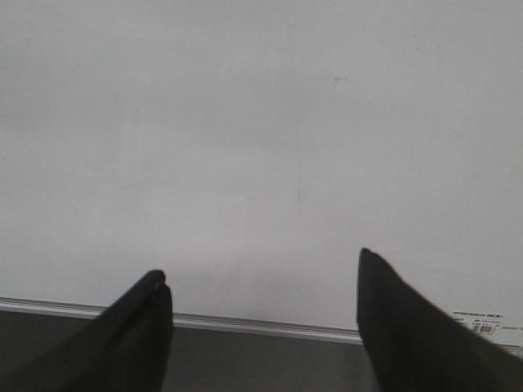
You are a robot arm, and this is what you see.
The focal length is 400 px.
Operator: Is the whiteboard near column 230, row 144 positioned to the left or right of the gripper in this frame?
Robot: left
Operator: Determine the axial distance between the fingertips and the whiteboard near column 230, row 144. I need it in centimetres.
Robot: 20.6
